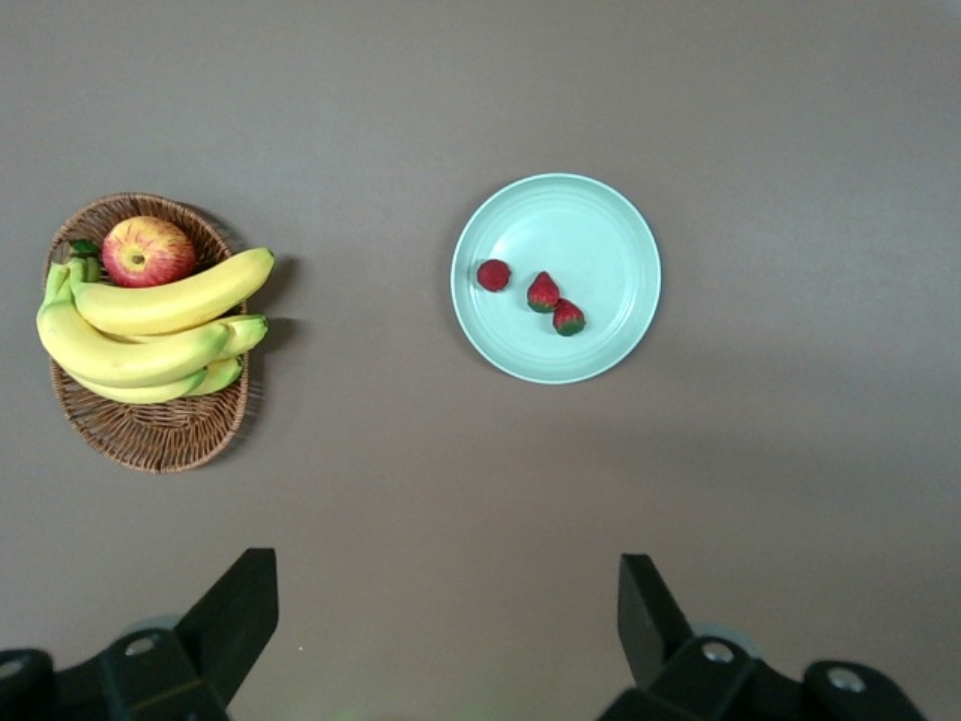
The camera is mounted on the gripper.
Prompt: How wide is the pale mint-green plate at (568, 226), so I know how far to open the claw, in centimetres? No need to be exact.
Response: 20 centimetres

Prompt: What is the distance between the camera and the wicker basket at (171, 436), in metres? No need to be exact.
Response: 0.61 metres

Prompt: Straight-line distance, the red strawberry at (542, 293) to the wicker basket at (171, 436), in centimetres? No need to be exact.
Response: 42 centimetres

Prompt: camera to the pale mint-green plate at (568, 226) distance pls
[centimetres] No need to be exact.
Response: 56 centimetres

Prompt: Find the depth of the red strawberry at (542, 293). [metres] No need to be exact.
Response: 0.55 metres

